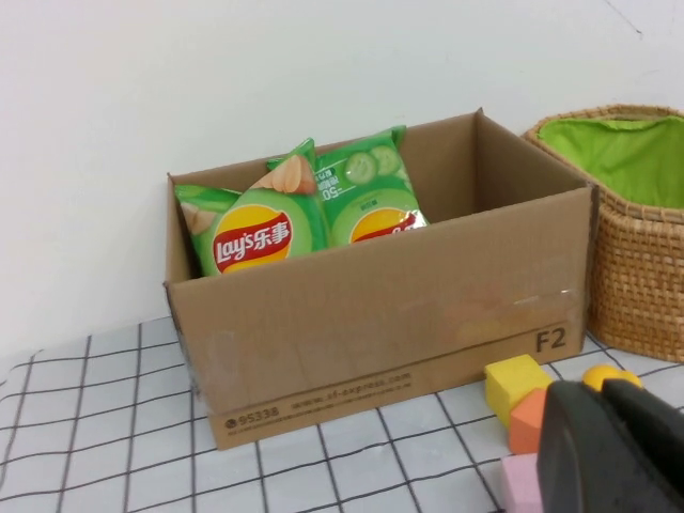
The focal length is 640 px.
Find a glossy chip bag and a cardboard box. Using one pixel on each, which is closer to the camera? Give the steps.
Glossy chip bag: pixel (369, 200), depth ≈ 58.9 cm
Cardboard box: pixel (331, 333), depth ≈ 47.1 cm
Comparison: 47.1 < 58.9
Closer to the camera: cardboard box
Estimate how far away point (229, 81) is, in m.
0.568
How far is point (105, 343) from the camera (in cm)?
67.1
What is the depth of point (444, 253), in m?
0.455
